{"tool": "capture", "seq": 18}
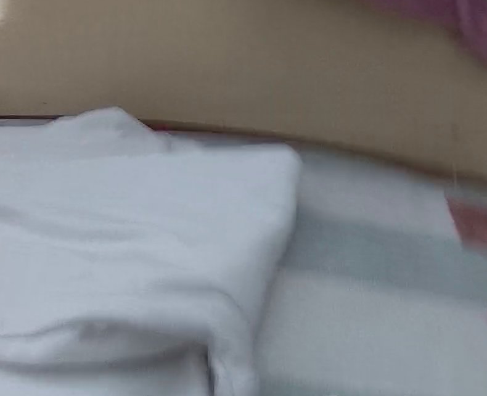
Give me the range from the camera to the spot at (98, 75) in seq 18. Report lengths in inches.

14.5

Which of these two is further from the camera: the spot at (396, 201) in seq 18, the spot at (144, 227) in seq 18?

spot at (396, 201) in seq 18

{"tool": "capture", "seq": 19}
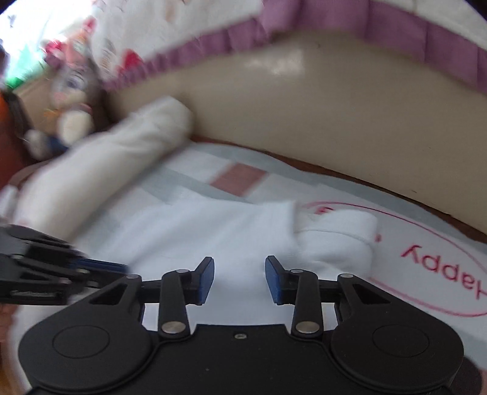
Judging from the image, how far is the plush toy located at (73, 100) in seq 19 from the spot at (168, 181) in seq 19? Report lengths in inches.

23.4

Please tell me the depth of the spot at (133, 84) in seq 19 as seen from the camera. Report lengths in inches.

18.8

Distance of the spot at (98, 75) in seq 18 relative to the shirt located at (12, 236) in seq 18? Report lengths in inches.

7.6

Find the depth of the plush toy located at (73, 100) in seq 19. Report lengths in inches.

21.9

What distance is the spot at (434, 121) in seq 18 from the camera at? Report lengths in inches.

13.8

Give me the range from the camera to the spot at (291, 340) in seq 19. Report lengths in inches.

2.1

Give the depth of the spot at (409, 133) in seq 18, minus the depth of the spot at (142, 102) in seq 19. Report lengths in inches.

-6.1

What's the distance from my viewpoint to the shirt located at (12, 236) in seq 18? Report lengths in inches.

8.5

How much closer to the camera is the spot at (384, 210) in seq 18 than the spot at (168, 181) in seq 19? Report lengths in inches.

2.5

